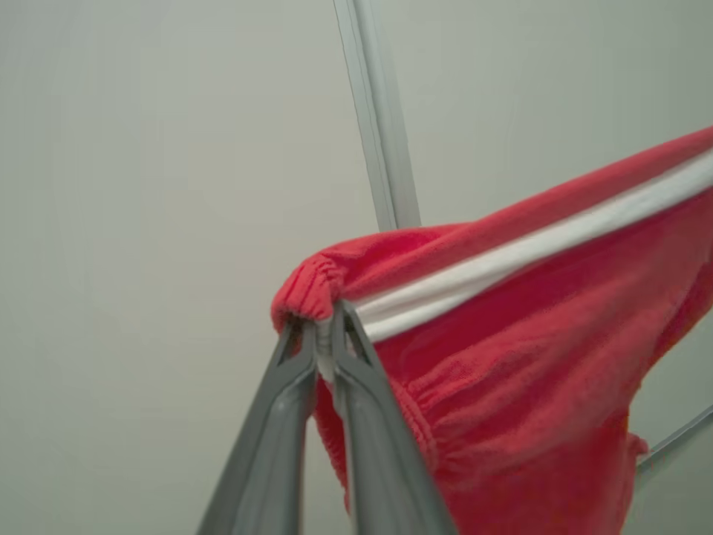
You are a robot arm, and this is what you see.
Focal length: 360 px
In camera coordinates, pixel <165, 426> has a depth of 37.8 centimeters.
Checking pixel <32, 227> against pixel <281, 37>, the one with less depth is pixel <32, 227>.
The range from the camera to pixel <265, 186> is 40.7 centimeters.
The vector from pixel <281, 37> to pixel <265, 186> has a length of 16.1 centimeters.
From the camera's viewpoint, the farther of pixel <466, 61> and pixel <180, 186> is pixel <466, 61>.
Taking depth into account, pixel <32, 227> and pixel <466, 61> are 51.3 centimeters apart.
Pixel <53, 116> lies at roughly 30.7 centimeters from the camera.
